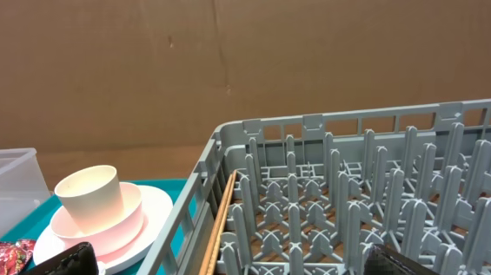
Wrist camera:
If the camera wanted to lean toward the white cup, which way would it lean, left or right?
left

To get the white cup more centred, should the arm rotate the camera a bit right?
no

